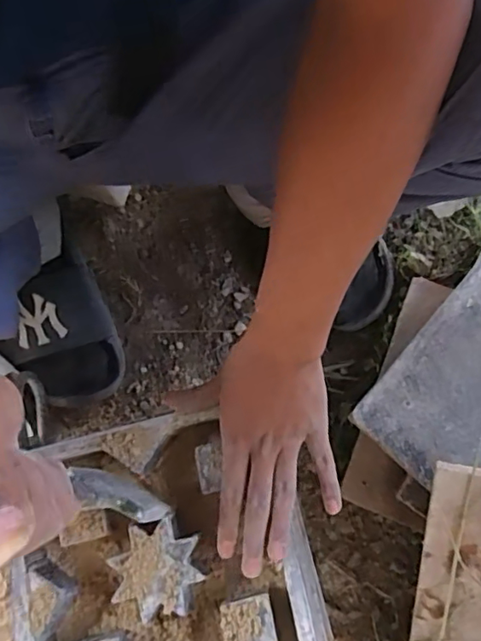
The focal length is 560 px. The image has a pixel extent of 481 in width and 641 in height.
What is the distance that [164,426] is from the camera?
0.49 metres

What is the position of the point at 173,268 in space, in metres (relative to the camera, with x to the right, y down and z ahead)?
(-0.077, -0.065, 0.679)

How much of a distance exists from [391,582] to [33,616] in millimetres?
322

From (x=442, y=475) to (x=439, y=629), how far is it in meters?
0.14

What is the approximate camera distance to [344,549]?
0.57 meters

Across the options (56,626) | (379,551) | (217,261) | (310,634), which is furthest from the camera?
(217,261)

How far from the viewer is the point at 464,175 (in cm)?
32.8

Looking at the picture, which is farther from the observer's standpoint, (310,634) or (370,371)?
(370,371)

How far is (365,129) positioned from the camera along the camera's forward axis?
0.28 meters

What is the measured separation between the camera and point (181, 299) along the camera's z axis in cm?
67.1

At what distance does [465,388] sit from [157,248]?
388 millimetres

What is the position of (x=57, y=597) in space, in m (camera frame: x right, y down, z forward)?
(-0.140, 0.215, 0.474)

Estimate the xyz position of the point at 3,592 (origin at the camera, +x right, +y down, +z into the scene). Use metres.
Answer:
(-0.226, 0.262, 0.593)

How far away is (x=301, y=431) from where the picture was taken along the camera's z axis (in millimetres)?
448

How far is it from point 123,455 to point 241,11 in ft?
1.18

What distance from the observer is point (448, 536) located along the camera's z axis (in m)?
0.47

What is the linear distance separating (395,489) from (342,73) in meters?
0.42

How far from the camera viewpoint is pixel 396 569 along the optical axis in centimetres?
55.7

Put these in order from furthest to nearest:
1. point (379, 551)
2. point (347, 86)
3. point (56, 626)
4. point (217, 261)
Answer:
point (217, 261) → point (379, 551) → point (56, 626) → point (347, 86)

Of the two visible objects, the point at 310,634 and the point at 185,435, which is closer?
the point at 310,634

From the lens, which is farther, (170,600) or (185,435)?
(185,435)

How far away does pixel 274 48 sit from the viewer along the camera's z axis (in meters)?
0.37

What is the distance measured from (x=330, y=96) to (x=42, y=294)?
416mm
